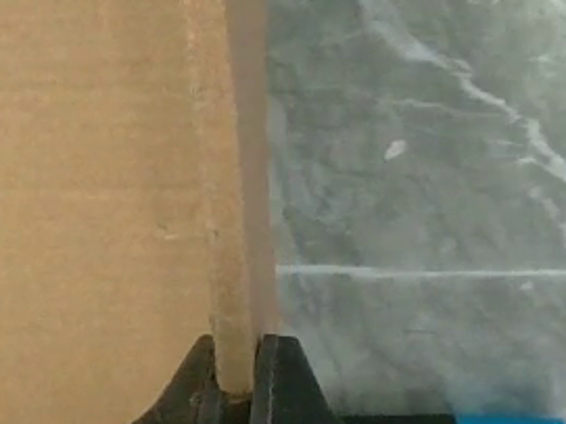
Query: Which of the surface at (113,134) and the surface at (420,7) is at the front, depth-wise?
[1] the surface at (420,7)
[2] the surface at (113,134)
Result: [2] the surface at (113,134)
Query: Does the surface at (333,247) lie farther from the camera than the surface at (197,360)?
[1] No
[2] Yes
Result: [2] Yes
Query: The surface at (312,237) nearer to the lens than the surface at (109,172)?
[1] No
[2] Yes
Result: [1] No
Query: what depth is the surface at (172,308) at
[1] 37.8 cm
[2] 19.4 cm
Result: [2] 19.4 cm
